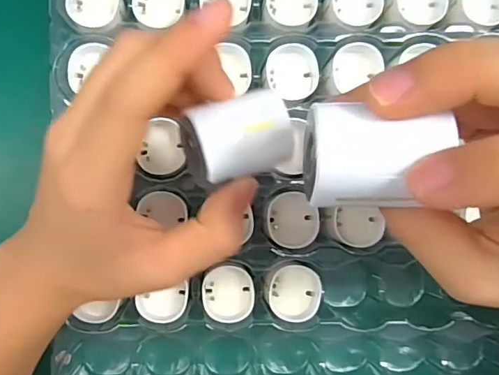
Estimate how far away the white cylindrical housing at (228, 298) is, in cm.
26.8
